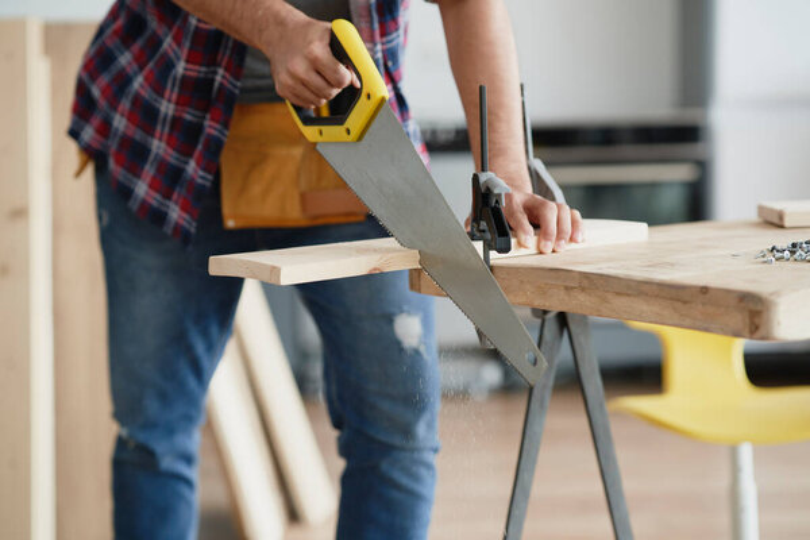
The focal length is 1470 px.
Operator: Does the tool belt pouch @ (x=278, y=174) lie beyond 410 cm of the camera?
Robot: No
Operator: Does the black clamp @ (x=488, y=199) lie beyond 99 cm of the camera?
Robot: Yes
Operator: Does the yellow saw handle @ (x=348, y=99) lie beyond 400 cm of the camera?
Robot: No
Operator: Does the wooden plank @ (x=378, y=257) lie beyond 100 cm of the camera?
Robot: Yes
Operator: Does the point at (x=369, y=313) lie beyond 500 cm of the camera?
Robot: No
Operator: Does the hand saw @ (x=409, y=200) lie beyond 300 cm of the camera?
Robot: No
